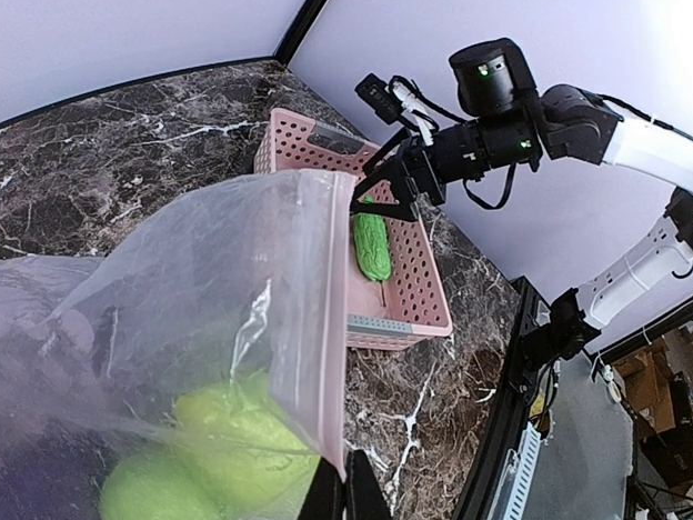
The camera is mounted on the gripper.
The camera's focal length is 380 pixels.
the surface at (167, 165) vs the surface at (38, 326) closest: The surface at (38, 326)
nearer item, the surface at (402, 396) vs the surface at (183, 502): The surface at (183, 502)
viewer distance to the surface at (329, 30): 28.2 inches
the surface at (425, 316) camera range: 17.3 inches
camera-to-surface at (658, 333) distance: 24.9 inches
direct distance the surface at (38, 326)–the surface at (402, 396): 15.0 inches
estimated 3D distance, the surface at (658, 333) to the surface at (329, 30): 38.4 inches
